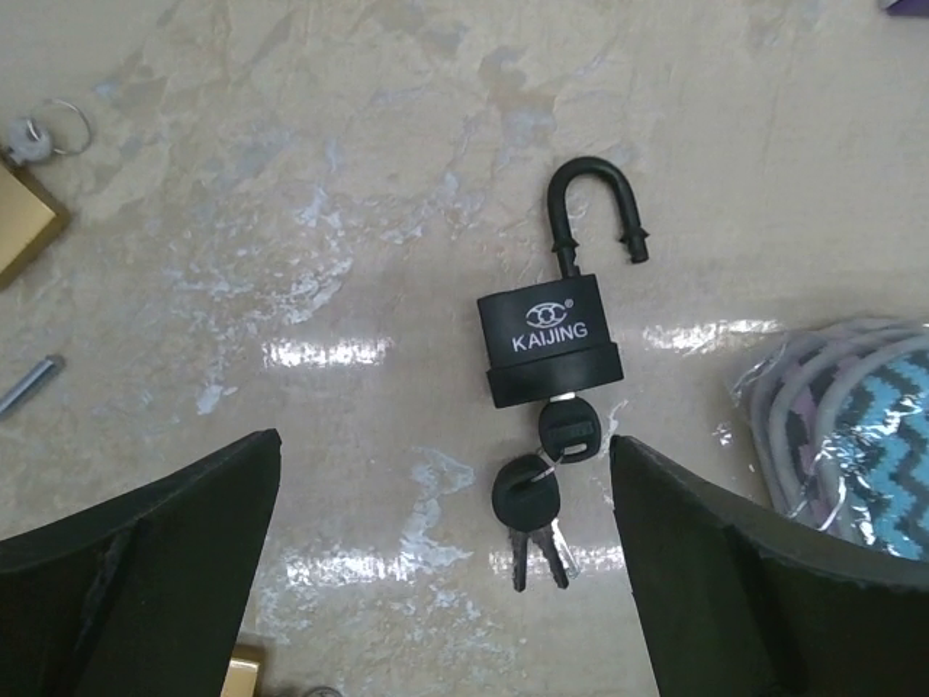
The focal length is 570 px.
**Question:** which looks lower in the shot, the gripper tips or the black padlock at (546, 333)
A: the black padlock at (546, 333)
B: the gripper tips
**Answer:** B

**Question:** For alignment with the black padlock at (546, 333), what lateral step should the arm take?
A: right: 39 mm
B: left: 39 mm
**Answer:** A

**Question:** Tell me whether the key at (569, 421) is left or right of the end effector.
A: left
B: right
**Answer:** B

